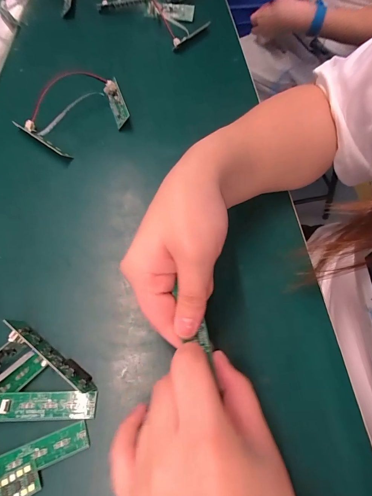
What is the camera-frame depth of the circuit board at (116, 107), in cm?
35.6
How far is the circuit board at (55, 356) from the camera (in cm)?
21.5
